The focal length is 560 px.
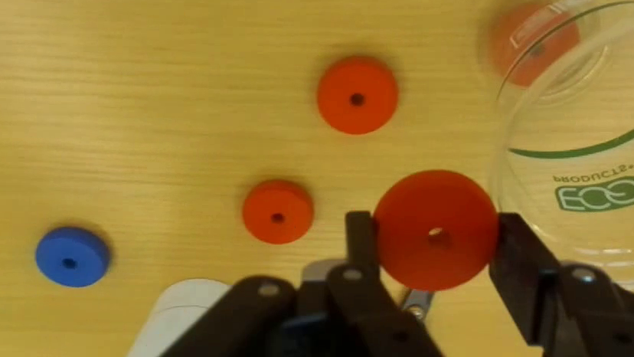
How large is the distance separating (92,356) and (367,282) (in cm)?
30.5

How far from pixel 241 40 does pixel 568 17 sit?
144 millimetres

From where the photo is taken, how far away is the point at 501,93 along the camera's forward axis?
26.3cm

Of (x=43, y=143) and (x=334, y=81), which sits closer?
(x=334, y=81)

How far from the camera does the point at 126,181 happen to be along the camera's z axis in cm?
29.5

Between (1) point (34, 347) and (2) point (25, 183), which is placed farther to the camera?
(1) point (34, 347)

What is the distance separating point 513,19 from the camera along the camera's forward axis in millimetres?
244

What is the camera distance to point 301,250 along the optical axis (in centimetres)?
31.7

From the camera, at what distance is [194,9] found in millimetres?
245

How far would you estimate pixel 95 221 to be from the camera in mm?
309

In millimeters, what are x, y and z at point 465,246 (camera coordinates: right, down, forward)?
(43, 20, 161)

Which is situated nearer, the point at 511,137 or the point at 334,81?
the point at 334,81

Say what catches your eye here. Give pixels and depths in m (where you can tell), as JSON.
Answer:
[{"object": "clear cup", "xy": [607, 192]}, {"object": "orange disc", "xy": [452, 198], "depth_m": 0.158}]

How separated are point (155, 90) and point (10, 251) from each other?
0.14 m

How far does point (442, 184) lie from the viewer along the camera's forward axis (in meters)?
0.16

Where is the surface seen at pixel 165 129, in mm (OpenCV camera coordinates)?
(-74, -24, 277)

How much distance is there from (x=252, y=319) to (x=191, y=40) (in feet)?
0.57

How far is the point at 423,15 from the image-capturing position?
0.799ft
